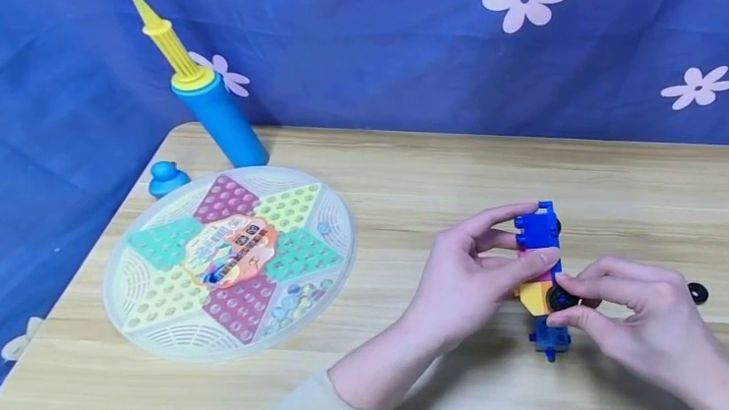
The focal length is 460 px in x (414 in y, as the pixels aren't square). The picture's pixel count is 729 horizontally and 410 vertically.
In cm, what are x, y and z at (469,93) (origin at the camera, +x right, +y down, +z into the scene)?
(13.3, -16.1, 58.9)

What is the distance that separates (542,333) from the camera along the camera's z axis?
1.510 ft

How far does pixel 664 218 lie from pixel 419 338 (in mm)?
397

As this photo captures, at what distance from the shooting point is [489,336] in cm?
49.4

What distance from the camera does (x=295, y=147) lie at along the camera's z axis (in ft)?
2.346

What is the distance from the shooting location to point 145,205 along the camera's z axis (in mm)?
684

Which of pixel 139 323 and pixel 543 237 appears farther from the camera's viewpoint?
pixel 139 323

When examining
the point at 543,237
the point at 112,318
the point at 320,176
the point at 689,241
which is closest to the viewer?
the point at 543,237

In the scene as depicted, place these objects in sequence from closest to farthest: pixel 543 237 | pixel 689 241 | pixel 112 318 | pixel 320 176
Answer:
pixel 543 237 → pixel 689 241 → pixel 112 318 → pixel 320 176

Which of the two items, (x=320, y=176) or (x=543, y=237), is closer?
(x=543, y=237)

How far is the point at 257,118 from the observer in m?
0.745

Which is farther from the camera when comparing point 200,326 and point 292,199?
point 292,199

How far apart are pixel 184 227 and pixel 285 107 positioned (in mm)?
211

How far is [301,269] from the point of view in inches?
22.84

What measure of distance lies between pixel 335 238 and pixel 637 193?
40.4cm

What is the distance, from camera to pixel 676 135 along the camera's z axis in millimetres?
593

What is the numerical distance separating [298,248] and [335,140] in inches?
7.85

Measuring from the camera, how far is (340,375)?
14.10 inches

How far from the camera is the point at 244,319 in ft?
1.821

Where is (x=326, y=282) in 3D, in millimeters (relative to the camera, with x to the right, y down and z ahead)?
(-41, 99, 564)

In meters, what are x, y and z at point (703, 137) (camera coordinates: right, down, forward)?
(0.490, -0.112, 0.584)

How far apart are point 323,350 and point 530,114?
0.421 metres

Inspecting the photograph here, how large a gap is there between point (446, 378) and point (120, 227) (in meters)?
0.450
